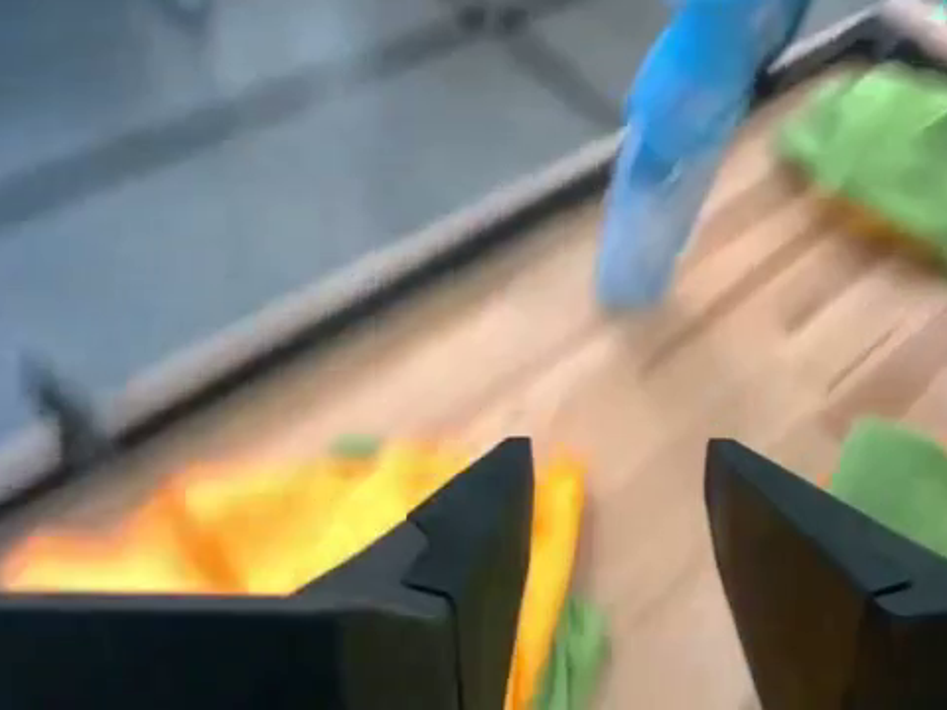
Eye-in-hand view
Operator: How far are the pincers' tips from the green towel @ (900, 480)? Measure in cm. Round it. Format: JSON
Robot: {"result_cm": 29}
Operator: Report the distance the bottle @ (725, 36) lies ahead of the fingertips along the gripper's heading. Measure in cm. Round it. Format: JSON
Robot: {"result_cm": 23}
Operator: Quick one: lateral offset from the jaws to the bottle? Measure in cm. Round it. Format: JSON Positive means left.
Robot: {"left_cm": -6}
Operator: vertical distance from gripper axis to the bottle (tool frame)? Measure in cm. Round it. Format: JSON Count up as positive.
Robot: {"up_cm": 10}
